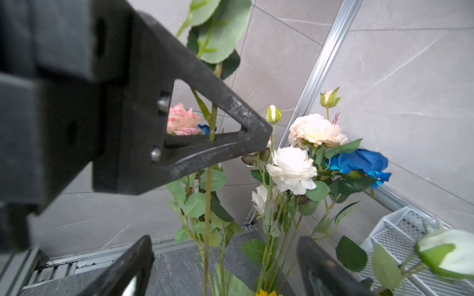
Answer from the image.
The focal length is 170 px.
Q1. In a straight line, how far is the large blue rose near (369, 161) from the fingertips?
Options: 18.4 in | 9.7 in | 5.1 in | 2.7 in
A1. 9.7 in

